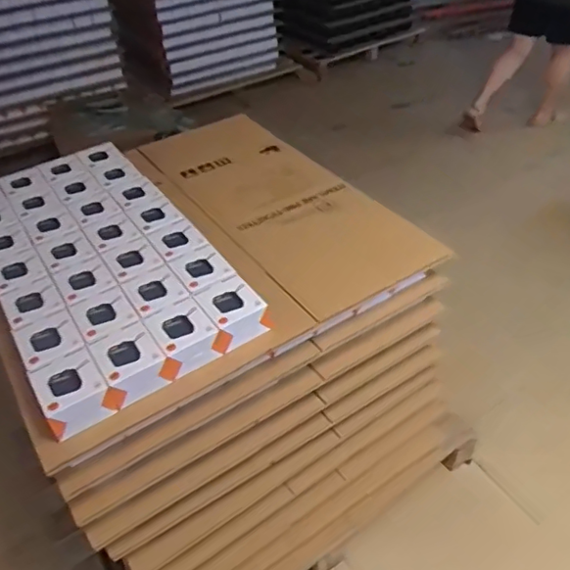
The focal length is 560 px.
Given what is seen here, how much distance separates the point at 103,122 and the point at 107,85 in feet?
0.664

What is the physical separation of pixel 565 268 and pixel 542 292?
176 millimetres

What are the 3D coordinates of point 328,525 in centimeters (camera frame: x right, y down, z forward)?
(10.3, 56.6, 131.9)

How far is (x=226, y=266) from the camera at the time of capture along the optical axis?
1.029 metres

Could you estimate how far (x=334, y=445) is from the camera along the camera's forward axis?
1242mm

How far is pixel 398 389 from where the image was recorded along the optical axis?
1275 millimetres

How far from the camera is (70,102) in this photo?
2.524 m

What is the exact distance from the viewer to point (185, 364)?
91.2cm

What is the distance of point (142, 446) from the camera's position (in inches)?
36.08

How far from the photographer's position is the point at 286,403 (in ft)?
3.521

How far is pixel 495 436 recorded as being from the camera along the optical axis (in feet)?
5.483

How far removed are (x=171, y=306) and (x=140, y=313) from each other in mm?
54

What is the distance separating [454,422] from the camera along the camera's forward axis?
1.501 m

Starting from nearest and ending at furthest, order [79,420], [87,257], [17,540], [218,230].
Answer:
[79,420], [87,257], [218,230], [17,540]

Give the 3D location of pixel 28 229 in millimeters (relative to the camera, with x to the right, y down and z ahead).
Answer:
(-527, -114, 1151)

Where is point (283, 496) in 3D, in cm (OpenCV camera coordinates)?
(-0.3, 45.2, 119.9)

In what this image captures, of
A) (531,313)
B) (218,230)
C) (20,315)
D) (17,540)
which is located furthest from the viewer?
(531,313)

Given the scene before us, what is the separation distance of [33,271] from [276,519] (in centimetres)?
71.5

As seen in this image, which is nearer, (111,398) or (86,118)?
(111,398)

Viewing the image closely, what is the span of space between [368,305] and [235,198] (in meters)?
0.456

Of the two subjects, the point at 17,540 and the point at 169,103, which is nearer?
the point at 17,540

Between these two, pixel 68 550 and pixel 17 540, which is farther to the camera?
pixel 17 540

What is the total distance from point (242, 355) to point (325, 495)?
1.679ft
